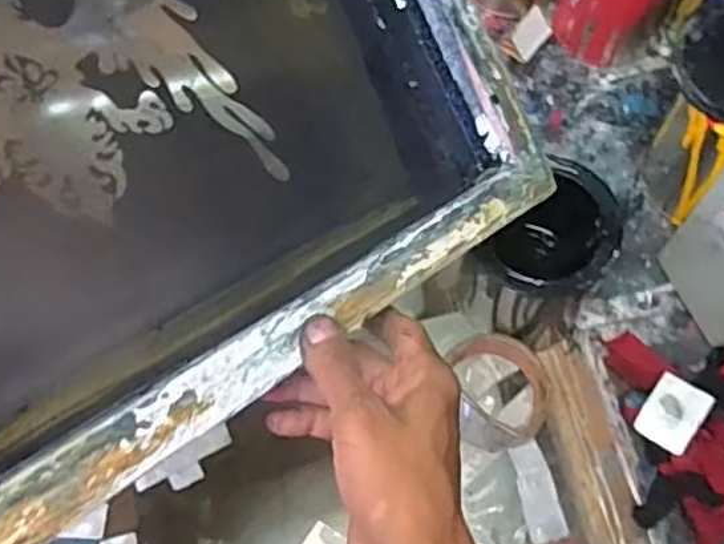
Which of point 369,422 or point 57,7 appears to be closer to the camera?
point 369,422

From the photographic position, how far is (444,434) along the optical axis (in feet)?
1.127

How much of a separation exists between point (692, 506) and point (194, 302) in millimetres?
414

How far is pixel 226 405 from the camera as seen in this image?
356 millimetres

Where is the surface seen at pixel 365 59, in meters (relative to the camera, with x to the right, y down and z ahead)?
(0.003, -0.130, 0.463)

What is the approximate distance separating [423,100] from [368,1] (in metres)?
0.070

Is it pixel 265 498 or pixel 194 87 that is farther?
pixel 265 498

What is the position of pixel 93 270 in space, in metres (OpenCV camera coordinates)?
(-0.128, -0.001, 0.376)

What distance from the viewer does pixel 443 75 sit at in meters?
0.483

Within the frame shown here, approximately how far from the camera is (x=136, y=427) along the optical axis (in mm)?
336

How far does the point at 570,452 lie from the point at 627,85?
1.182ft

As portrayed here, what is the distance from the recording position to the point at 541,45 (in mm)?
745

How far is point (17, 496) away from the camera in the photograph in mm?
311

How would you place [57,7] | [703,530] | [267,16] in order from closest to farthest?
[57,7] < [267,16] < [703,530]

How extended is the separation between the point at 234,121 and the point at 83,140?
0.079m

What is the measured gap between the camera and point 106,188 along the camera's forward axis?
38.2 centimetres

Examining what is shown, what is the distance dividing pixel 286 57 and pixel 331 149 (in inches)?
2.29

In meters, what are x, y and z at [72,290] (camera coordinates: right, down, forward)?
(-0.135, 0.008, 0.370)

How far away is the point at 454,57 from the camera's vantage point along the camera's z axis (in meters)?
0.476

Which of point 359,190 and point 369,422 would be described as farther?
point 359,190

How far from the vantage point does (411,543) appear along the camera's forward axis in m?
0.319

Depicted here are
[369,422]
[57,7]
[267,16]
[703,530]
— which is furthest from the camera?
[703,530]

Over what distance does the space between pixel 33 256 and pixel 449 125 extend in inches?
9.97
